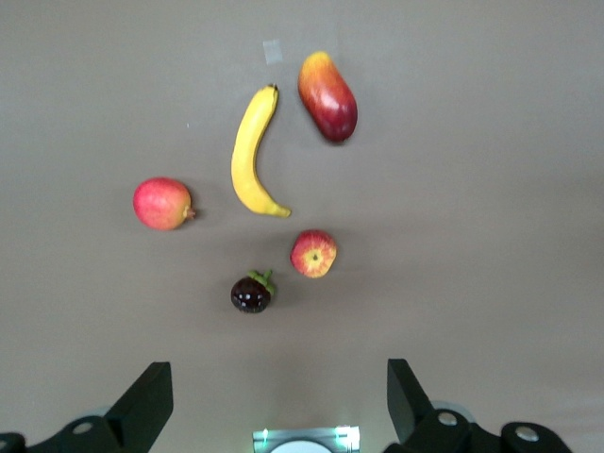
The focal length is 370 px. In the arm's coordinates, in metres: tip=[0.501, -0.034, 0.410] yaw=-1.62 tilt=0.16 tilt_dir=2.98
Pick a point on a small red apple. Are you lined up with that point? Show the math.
Small red apple: pixel (313, 250)
Where the gripper would land: (302, 205)
Error right in the image ≈ 0.017 m
Error up in the image ≈ -0.055 m
Image right, in the arm's axes = (cos(yaw), sin(yaw)) = (cos(-1.62), sin(-1.62)) = (-0.049, -0.999)
Image up, in the arm's axes = (-sin(yaw), cos(yaw)) = (0.999, -0.049)
Move = error right × image right + error up × image up = 0.017 × (-0.049, -0.999) + (-0.055) × (0.999, -0.049) = (-0.056, -0.014) m
Goal = tip + move = (0.501, -0.034) + (-0.056, -0.014) = (0.445, -0.048) m
Distance to move = √((-0.056)² + (-0.014)²) = 0.058 m
Lined up (within 0.02 m)? 0.058 ≥ 0.02, so no
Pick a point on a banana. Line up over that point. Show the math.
Banana: pixel (250, 191)
Where the gripper would land: (302, 205)
Error right in the image ≈ -0.074 m
Error up in the image ≈ 0.027 m
Image right, in the arm's axes = (cos(yaw), sin(yaw)) = (cos(-1.62), sin(-1.62)) = (-0.049, -0.999)
Image up, in the arm's axes = (-sin(yaw), cos(yaw)) = (0.999, -0.049)
Move = error right × image right + error up × image up = -0.074 × (-0.049, -0.999) + 0.027 × (0.999, -0.049) = (0.031, 0.073) m
Goal = tip + move = (0.501, -0.034) + (0.031, 0.073) = (0.532, 0.039) m
Distance to move = √(0.031² + 0.073²) = 0.079 m
Lined up before moving (within 0.02 m)? 0.079 ≥ 0.02, so no
